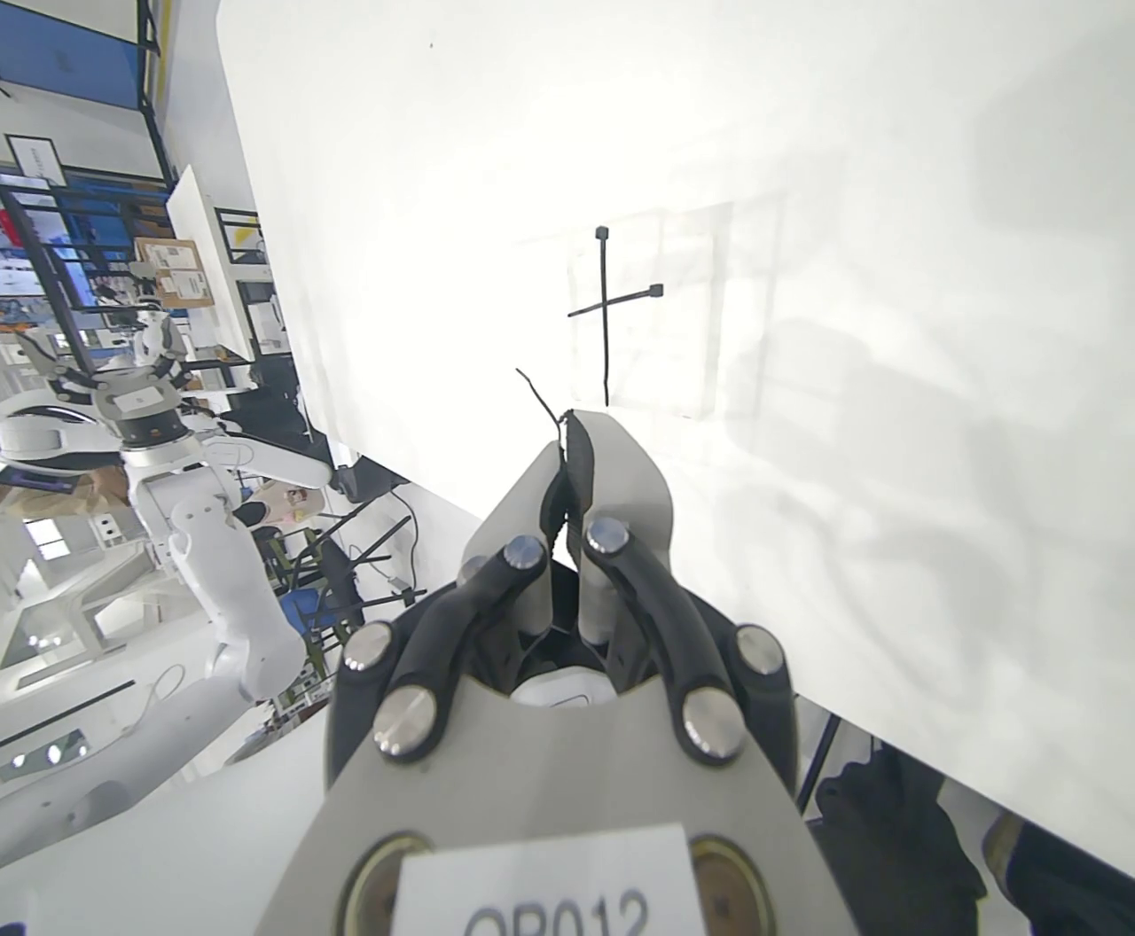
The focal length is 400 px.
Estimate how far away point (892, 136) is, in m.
0.131
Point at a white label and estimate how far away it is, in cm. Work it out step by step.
Location: (608, 882)
Opposite edges: (399, 880), (693, 880)
Size in the image = 693 - 399 = 294 px
Physical size ≈ 3.2 cm
Distance from the camera = focal length * physical size / size in the image = 400 * 3.2 / 294 = 4.4 cm
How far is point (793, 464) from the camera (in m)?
0.178
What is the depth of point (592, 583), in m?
0.085
